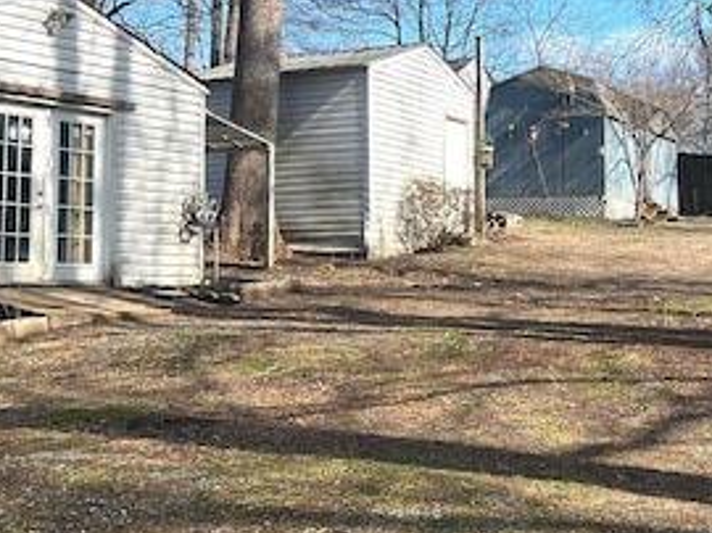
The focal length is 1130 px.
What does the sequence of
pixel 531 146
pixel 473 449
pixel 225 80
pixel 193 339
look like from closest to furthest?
pixel 473 449 → pixel 193 339 → pixel 225 80 → pixel 531 146

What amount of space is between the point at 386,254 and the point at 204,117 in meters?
3.92

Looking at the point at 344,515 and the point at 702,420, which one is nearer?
the point at 344,515

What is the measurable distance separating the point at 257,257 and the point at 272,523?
34.3 feet

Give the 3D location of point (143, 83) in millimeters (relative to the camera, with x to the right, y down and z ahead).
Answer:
(-2428, -2126, 13247)

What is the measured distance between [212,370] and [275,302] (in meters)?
3.96

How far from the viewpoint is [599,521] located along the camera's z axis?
4548mm

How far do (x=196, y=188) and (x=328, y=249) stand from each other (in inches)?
128

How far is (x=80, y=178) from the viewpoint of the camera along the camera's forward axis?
501 inches

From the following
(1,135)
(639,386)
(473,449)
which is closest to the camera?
(473,449)

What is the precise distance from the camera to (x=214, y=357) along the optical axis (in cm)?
852

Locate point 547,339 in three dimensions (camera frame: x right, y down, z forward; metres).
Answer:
(1.49, 0.56, 8.80)

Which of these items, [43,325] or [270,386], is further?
[43,325]

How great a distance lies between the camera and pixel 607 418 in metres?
6.38

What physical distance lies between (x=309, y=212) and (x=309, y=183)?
1.41 ft

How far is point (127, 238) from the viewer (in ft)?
42.9

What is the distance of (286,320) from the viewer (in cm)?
1031

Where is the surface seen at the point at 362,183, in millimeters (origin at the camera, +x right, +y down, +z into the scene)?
(105, -1207, 16382)

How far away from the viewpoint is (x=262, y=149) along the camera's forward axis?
1453 cm

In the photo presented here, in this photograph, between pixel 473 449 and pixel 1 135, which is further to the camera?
pixel 1 135

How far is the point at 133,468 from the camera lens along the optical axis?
5.59 m

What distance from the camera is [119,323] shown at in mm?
10775

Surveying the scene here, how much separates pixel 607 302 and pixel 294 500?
694 centimetres
